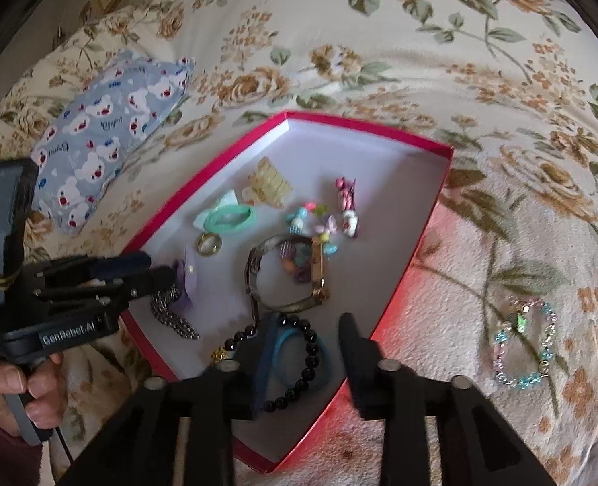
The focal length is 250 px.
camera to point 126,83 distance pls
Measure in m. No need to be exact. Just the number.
0.41

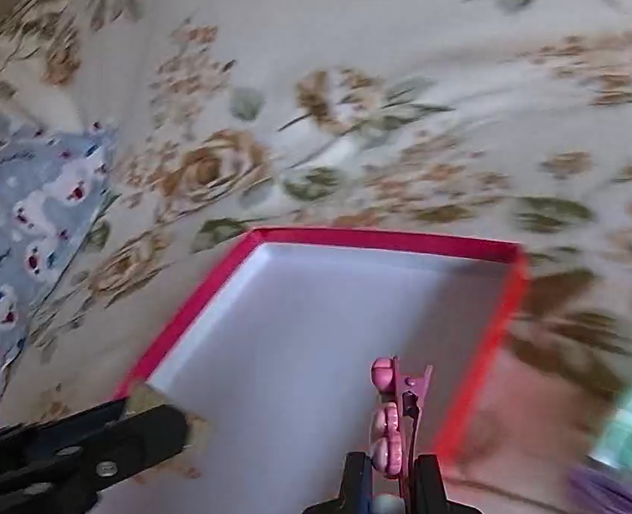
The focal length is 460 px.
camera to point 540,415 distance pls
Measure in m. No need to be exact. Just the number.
0.18

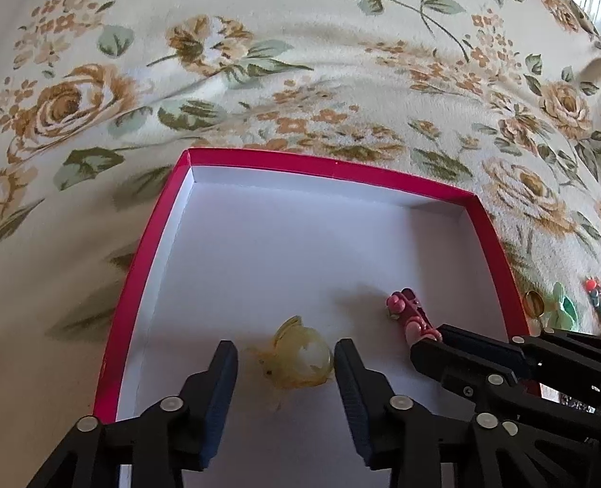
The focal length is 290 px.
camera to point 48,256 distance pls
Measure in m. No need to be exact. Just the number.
0.15

